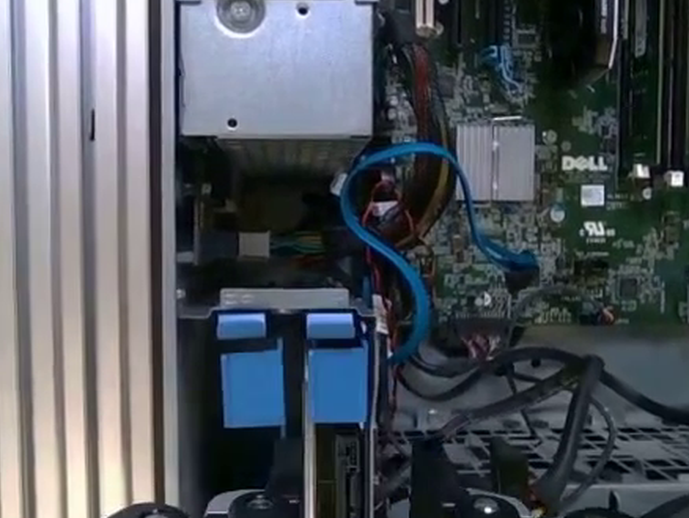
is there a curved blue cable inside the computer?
yes, there's a blue cable curving through the middle of it.
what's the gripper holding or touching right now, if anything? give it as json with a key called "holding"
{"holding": null}
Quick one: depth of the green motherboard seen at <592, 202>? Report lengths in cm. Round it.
37 cm
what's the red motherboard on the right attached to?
the motherboard is green, not red
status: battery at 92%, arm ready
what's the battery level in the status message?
92%
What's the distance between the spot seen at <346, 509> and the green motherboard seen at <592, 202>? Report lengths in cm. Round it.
23 cm
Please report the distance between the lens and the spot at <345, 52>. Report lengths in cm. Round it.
20 cm
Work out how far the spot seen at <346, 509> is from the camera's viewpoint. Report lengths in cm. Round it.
22 cm
